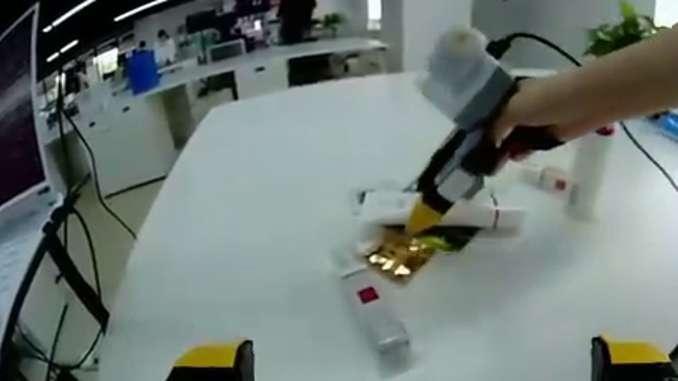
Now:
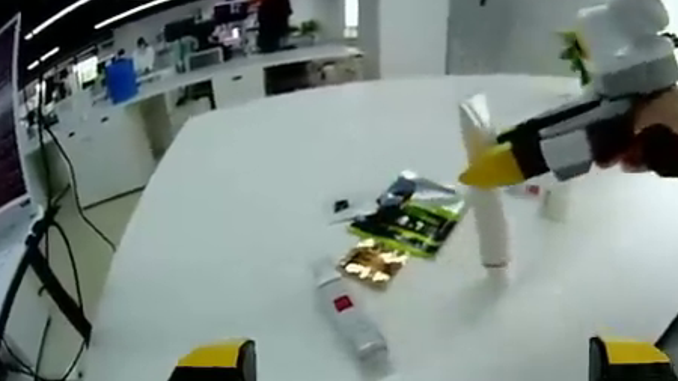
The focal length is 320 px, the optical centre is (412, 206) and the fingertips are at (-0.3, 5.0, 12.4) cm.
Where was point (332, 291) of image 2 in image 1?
[355, 282]
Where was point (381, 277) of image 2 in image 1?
[403, 271]
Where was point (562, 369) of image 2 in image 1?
[579, 368]
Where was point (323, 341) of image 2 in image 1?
[343, 333]
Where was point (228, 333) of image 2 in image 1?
[242, 326]
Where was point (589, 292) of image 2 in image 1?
[613, 292]
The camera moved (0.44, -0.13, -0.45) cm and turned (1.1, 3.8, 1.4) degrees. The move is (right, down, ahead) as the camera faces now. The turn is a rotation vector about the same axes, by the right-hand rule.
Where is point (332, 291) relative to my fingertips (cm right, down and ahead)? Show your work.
Same point in image 1: (355, 282)
Lens distortion: small
With the camera's turn undone = (355, 282) rotated by (-1.1, -3.8, -1.4) degrees = (334, 291)
Parallax in x = 334 − 332 = 2 px, too small to triangulate
Estimated depth ≈ 26.3 cm
Right of the camera ≈ -7.0 cm
Down from the camera ≈ 7.3 cm
Offset = (right, down, depth) − fingertips = (-7.0, 7.3, 26.3) − (-0.3, 5.0, 12.4) = (-6.7, 2.3, 13.9) cm
If I closed now, would that point be between the fingertips? no
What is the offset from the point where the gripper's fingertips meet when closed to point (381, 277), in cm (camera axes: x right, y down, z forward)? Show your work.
Same point in image 1: (403, 271)
Lens distortion: small
With the camera's turn undone = (403, 271) rotated by (-1.1, -3.8, -1.4) degrees = (383, 278)
Parallax in x = 383 − 381 = 2 px, too small to triangulate
Estimated depth ≈ 31.2 cm
Right of the camera ≈ -3.1 cm
Down from the camera ≈ 7.1 cm
Offset = (right, down, depth) − fingertips = (-3.1, 7.1, 31.2) − (-0.3, 5.0, 12.4) = (-2.8, 2.1, 18.8) cm
If I closed now, would that point be between the fingertips? no
